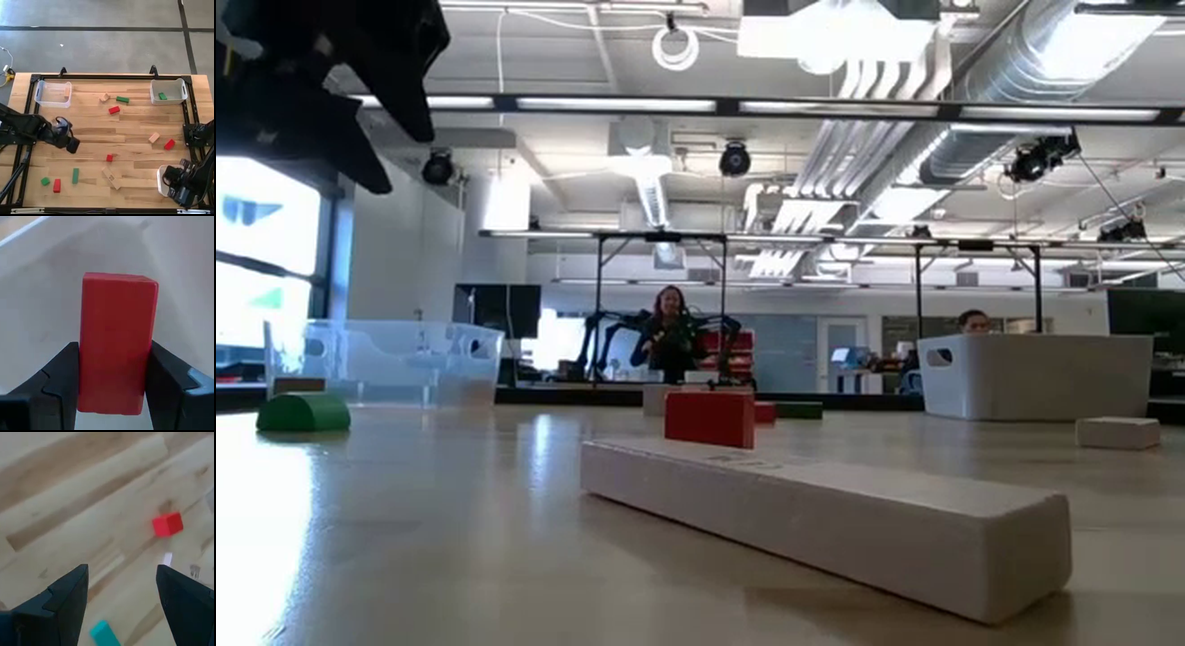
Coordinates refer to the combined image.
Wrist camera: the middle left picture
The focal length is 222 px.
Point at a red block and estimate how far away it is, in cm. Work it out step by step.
Position in the image: (117, 326)
Opposite edges: (79, 341), (150, 346)
Size in the image = sqrt((150 - 79)^2 + (346 - 341)^2) = 71 px
True size ≈ 2.8 cm
Depth = focal length * true size / size in the image = 222 * 2.8 / 71 = 8.8 cm
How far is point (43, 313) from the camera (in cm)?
15.5
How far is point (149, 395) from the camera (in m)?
0.084
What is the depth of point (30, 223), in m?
0.144
